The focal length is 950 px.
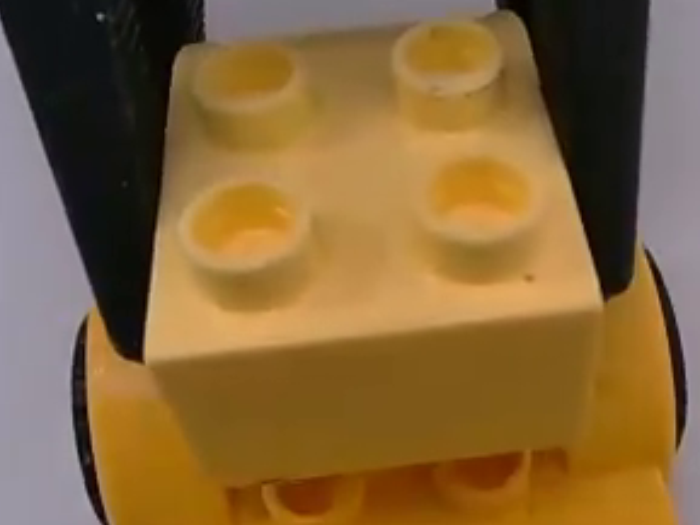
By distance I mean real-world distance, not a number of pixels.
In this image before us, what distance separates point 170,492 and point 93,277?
2.3 cm

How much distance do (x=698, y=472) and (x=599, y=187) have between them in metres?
0.051

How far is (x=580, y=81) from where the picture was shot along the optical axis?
7.3 centimetres

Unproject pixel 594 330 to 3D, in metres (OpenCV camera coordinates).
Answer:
(0.018, 0.005, 0.069)

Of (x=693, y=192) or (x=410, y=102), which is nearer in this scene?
(x=410, y=102)

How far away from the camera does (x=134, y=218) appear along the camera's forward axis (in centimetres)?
7.6

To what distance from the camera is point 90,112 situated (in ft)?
0.240

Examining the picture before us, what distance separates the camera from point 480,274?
6.9cm

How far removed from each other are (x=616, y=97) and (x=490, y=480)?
3.7 centimetres

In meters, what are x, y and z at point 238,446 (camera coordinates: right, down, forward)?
(-0.009, 0.015, 0.077)

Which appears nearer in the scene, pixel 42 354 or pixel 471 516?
pixel 471 516

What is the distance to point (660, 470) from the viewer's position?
0.297ft

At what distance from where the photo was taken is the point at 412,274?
71 millimetres

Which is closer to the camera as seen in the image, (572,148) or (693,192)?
(572,148)

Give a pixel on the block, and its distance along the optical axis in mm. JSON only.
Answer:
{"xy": [371, 233], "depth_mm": 74}

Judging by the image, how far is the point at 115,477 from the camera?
0.089 m

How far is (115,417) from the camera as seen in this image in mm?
89
